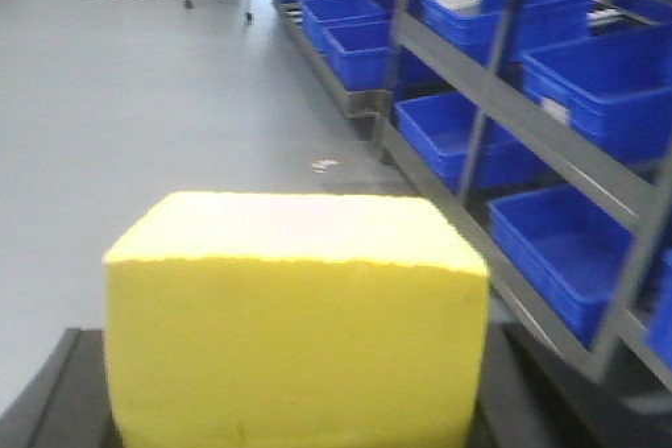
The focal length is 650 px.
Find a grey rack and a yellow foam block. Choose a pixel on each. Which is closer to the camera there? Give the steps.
Grey rack: at (493, 70), depth ≈ 174.1 cm
Yellow foam block: at (299, 361), depth ≈ 8.2 cm
Depths: 8.2 < 174.1
Closer to the camera: yellow foam block
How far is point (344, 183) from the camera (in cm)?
225.7
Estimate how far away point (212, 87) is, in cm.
295.6
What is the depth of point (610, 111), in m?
1.326
